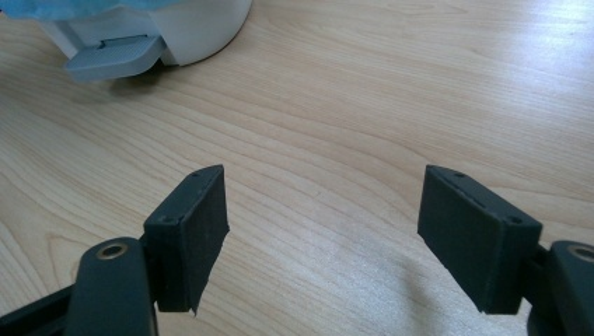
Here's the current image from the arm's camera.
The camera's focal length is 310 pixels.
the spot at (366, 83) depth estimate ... 198 millimeters
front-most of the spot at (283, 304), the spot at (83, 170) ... The spot at (283, 304)
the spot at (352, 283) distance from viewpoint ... 124 millimeters
